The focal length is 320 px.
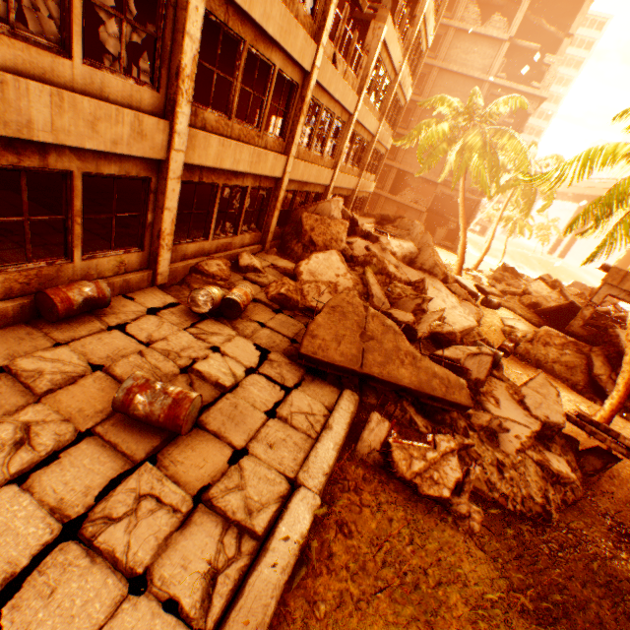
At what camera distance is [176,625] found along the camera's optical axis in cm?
271

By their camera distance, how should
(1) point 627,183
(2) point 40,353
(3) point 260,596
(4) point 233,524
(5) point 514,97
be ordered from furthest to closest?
(5) point 514,97 > (1) point 627,183 > (2) point 40,353 > (4) point 233,524 > (3) point 260,596

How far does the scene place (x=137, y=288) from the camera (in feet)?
23.0

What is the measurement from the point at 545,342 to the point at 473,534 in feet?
37.6

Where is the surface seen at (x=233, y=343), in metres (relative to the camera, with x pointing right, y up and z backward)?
(-1.68, -0.58, -6.52)

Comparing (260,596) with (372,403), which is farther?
(372,403)

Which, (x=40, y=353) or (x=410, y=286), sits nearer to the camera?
(x=40, y=353)

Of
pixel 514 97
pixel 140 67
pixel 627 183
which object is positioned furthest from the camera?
pixel 514 97

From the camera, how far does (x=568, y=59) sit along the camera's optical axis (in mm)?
62188

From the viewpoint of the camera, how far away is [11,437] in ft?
11.5

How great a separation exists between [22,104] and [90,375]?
359 centimetres

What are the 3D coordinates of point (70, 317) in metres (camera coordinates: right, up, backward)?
(-4.16, -0.04, -5.35)

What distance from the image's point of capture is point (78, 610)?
2.62 metres

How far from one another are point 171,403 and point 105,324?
284 cm

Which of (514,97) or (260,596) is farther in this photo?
(514,97)

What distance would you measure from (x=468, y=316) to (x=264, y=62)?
11.1 meters

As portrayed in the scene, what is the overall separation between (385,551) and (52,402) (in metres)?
4.64

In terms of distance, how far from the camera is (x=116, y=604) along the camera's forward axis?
272 cm

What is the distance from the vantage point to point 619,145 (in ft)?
27.3

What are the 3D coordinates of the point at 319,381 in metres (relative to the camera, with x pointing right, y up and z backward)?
(0.09, -1.34, -6.36)

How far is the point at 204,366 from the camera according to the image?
5.46 m

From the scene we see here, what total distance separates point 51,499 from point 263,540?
7.32ft

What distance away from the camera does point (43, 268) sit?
5.16m
